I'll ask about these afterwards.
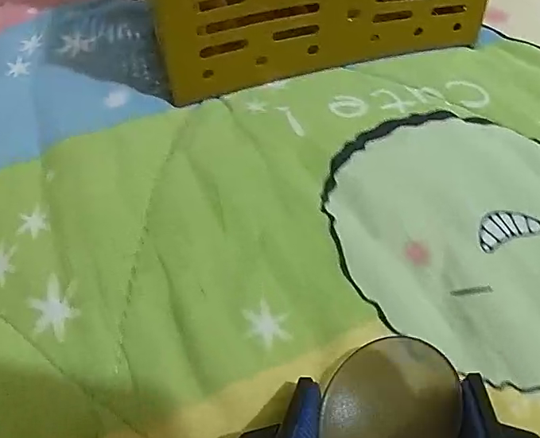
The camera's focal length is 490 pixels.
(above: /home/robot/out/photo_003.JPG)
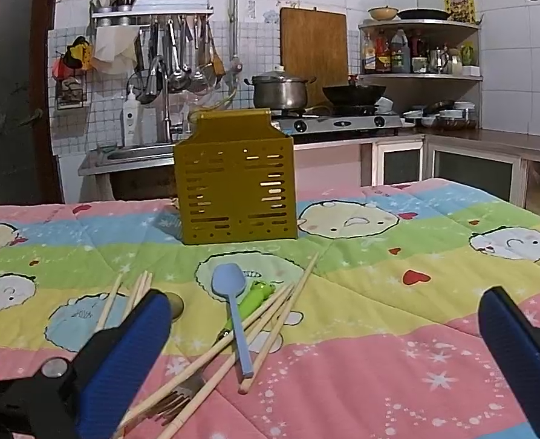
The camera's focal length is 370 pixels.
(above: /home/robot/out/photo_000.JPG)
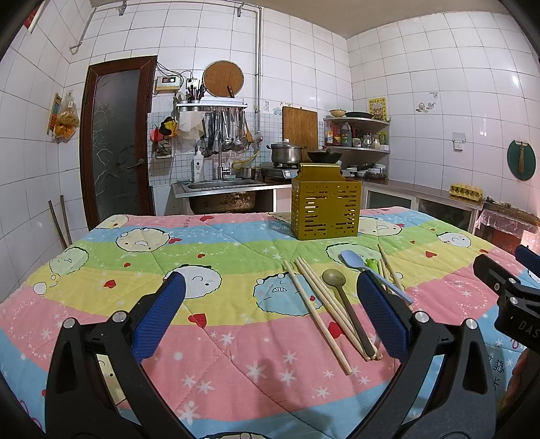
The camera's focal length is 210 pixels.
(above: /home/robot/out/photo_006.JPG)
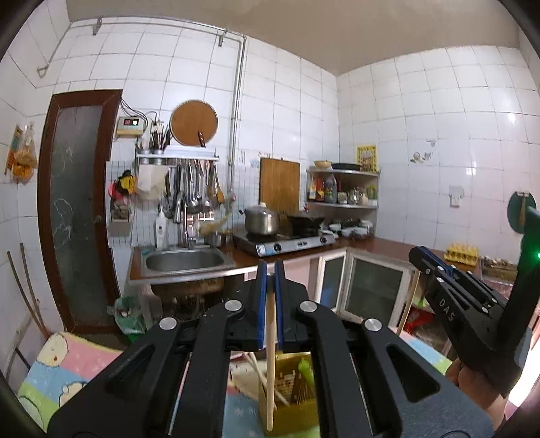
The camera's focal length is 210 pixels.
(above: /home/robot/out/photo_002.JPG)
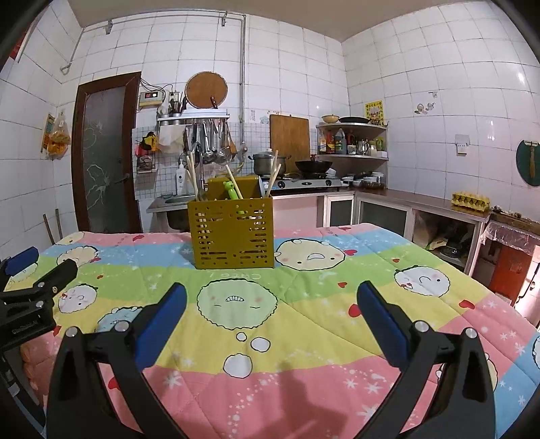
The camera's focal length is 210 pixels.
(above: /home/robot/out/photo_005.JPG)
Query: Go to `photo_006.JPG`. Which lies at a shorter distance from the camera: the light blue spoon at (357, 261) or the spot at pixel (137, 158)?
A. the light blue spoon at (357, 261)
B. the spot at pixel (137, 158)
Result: A.
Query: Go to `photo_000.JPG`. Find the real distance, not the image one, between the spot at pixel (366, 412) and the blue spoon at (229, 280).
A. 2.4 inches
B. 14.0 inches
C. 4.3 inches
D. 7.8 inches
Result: D.
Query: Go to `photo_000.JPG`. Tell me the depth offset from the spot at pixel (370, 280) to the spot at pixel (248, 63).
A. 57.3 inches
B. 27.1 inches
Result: A.
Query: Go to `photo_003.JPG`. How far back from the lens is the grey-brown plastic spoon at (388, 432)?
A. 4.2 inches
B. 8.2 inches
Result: A.
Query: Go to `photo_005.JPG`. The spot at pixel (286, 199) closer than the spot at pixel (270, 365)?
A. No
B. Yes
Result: A.
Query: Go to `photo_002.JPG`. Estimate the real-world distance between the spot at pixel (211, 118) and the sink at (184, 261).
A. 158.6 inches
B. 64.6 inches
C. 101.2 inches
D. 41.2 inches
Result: D.
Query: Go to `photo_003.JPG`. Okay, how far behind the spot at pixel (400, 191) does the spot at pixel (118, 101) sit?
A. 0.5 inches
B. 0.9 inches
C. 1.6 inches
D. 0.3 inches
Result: C.
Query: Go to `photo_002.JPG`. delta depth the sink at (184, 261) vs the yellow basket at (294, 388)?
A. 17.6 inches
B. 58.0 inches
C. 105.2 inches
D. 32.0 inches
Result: D.
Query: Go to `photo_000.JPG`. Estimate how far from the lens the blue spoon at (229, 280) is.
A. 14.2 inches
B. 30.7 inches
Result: A.
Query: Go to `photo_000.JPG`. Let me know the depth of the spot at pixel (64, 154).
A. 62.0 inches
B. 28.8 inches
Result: A.
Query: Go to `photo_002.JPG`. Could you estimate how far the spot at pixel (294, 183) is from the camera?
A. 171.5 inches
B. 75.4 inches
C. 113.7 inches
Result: B.
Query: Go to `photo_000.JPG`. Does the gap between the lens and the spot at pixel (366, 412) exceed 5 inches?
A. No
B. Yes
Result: B.
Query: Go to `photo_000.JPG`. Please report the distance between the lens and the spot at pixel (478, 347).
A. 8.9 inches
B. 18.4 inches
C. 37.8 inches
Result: A.
